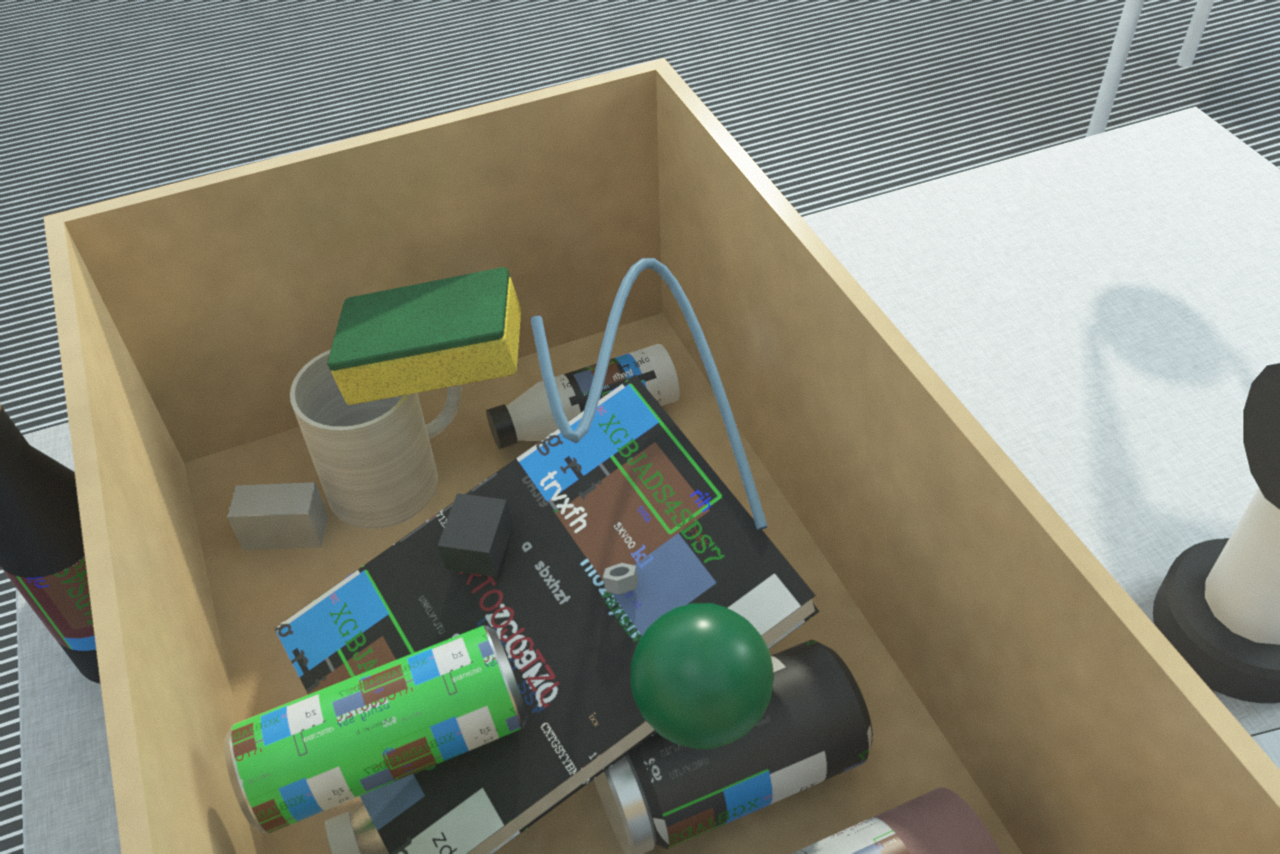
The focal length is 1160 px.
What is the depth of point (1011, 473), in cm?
52.5
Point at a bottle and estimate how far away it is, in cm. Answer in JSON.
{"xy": [574, 393], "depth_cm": 81.2}
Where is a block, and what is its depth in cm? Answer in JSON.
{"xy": [278, 516], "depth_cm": 75.5}
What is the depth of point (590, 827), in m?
0.643
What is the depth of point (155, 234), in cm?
70.5
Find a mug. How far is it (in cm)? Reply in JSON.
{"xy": [370, 455], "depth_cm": 73.7}
